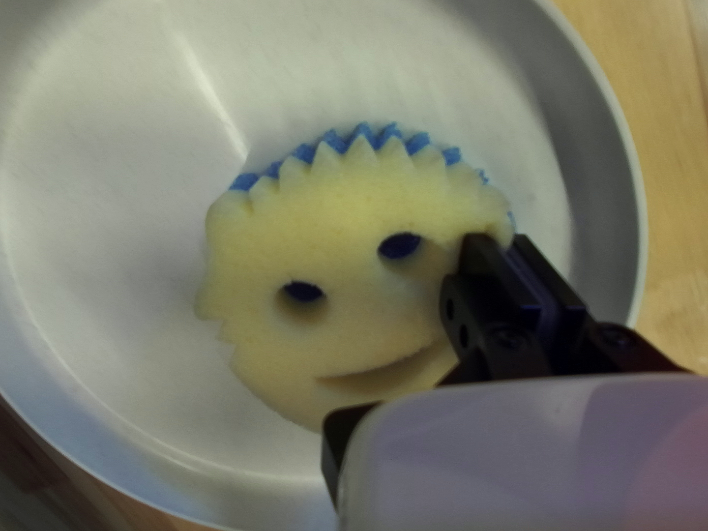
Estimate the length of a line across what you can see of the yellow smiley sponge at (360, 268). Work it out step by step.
Actual span ~ 9.7 cm
Edges: (220, 338), (505, 198)
Apparent span = sqrt((505 - 220)**2 + (338 - 198)**2) = 318 px
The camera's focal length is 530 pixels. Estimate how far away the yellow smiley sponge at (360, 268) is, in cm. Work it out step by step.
Distance from the camera = focal length * actual span / apparent span = 530 * 9.7 / 318 = 16.2 cm
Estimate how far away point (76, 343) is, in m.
0.236
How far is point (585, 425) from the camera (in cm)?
7.2
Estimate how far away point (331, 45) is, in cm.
16.5
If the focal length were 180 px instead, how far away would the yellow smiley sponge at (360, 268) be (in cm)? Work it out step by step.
Distance from the camera = focal length * actual span / apparent span = 180 * 9.7 / 318 = 5.5 cm
